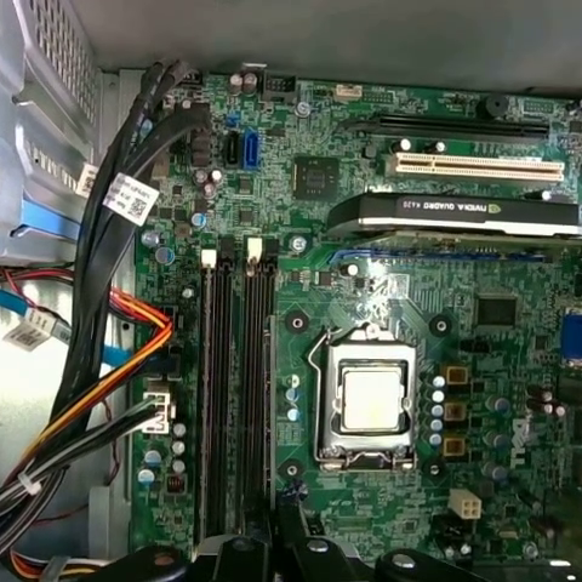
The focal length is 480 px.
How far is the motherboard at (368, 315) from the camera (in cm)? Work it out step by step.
True span ≈ 20.8 cm
Endpoints: (163, 309), (563, 322)
Span in pixels = √((563 − 163)² + (322 − 309)²) = 400 px
Depth = focal length × true span / span in pixels = 480 × 20.8 / 400 = 25.0 cm
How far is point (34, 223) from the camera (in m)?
0.145
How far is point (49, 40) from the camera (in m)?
0.151
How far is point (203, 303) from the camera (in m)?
0.227
